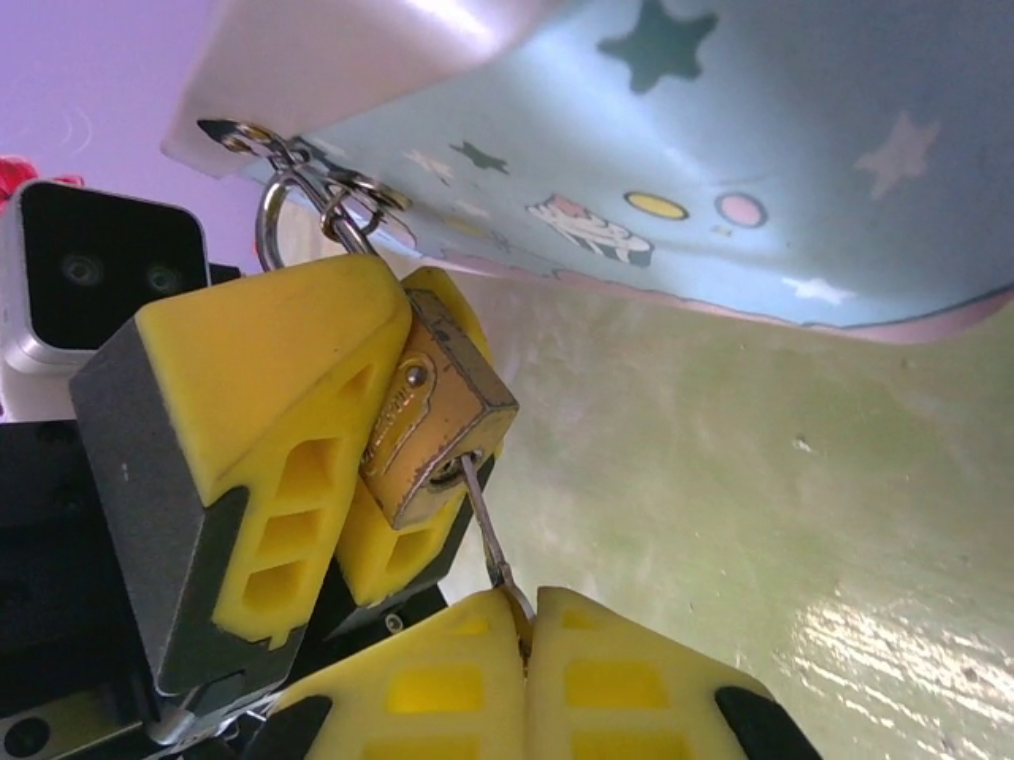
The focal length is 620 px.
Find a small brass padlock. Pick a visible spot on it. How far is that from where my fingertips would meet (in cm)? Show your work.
Where the fingertips would meet: pixel (523, 622), depth ≈ 9.3 cm
Small brass padlock: pixel (449, 407), depth ≈ 9.1 cm
Forward = object depth − fingertip depth = 9.1 − 9.3 = -0.2 cm
Right of the fingertips ≈ -1.1 cm
Down from the fingertips ≈ -3.3 cm
Distance = √(forward² + right² + down²) = √((-0.2)² + (-1.1)² + (-3.3)²) = 3.5 cm
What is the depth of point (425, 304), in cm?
9.7
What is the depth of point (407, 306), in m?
0.09
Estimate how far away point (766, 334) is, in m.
0.14
